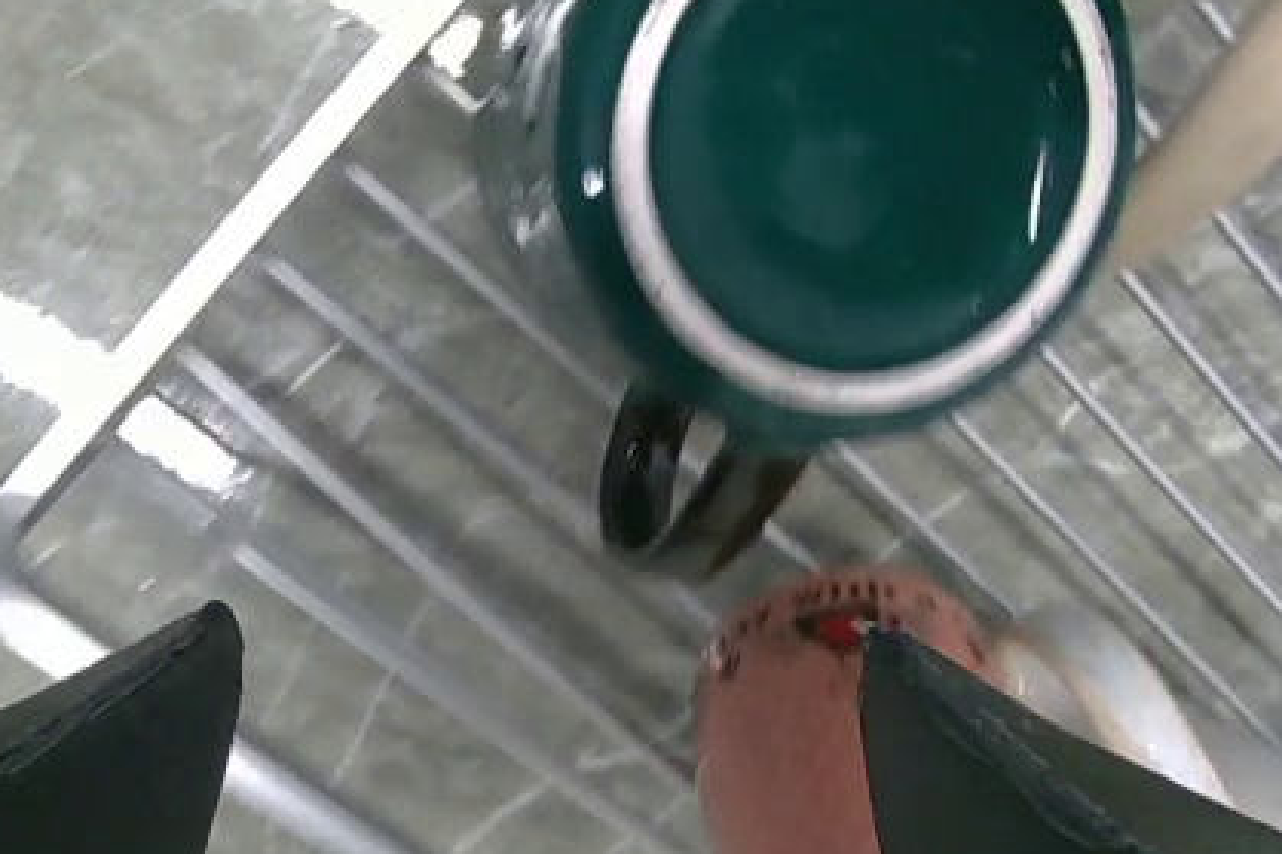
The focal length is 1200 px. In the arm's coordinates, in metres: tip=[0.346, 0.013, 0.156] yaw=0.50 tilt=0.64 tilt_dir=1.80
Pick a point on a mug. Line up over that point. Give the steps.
Mug: at (806, 123)
Spot straight below the gripper: (457, 417)
Error right in the image ≈ 0.036 m
Error up in the image ≈ 0.064 m
Image right, in the arm's axes = (cos(yaw), sin(yaw)) = (cos(0.50), sin(0.50)) = (0.878, 0.479)
Image up, in the arm's axes = (-sin(yaw), cos(yaw)) = (-0.479, 0.878)
Move = error right × image right + error up × image up = 0.036 × (0.878, 0.479) + 0.064 × (-0.479, 0.878) = (0.001, 0.073) m
Target = tip + move = (0.346, 0.013) + (0.001, 0.073) = (0.347, 0.086) m
Length of the move = √(0.001² + 0.073²) = 0.073 m
Lined up before the move (within 0.02 m)? 0.073 ≥ 0.02, so no
